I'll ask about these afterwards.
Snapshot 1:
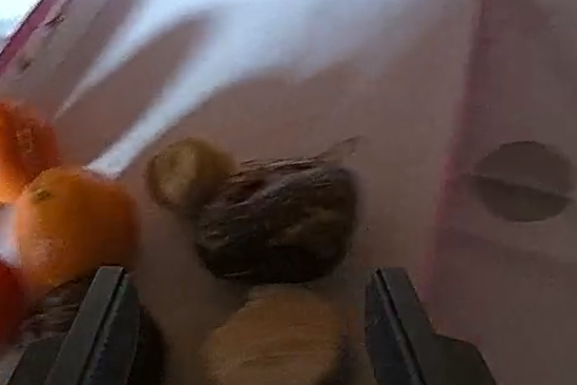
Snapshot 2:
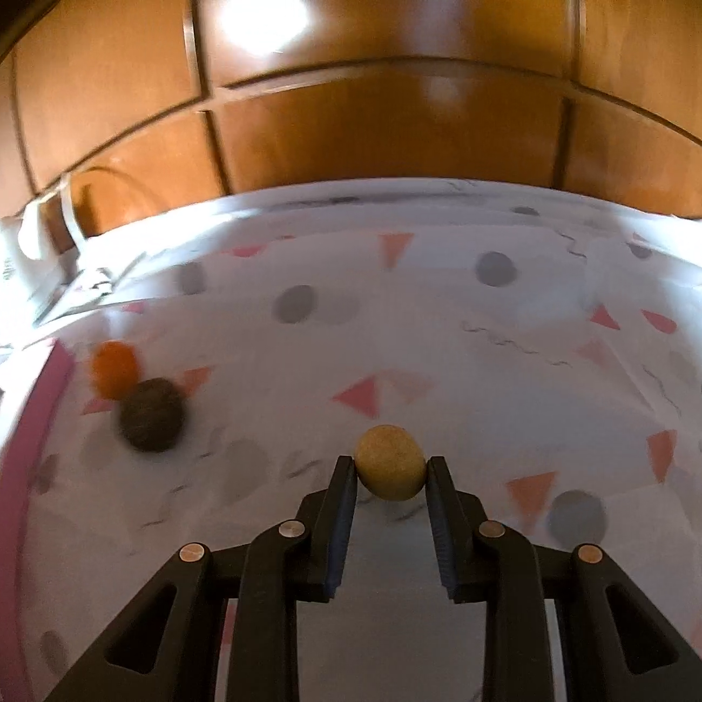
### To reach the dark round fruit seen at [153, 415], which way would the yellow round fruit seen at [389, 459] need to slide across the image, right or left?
Left.

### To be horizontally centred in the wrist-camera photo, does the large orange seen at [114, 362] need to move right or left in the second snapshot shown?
Right.

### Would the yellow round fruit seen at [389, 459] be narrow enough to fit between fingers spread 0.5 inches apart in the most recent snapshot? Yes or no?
No.

